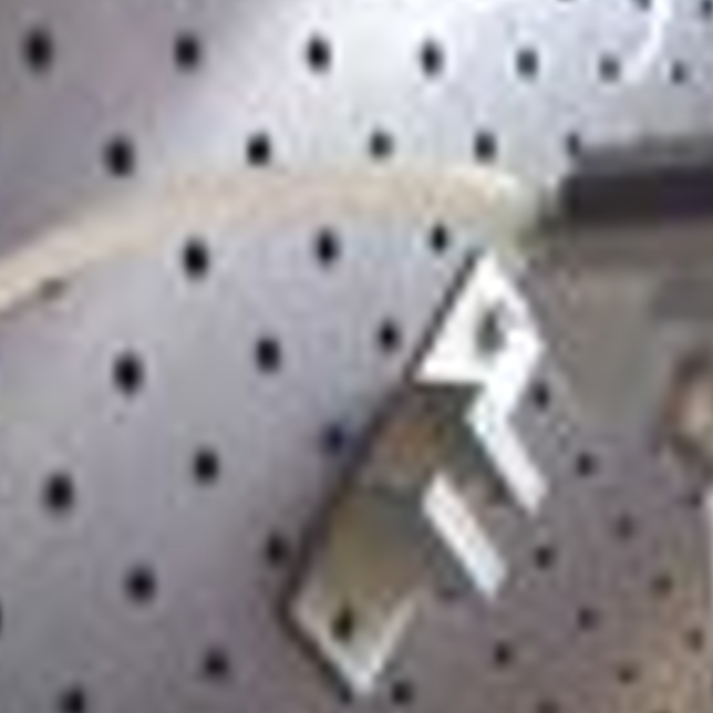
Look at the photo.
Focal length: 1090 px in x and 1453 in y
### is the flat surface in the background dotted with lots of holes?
yes, it is

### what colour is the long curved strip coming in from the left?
beige or cream

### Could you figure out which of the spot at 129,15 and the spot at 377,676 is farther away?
The spot at 377,676 is more distant.

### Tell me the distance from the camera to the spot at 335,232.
It's roughly 261 millimeters from the lens.

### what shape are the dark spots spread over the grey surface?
round

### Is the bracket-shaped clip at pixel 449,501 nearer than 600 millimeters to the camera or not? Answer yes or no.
yes

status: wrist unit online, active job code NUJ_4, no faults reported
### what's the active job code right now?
the active job code is NUJ_4.

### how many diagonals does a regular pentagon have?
a regular pentagon has five diagonals.

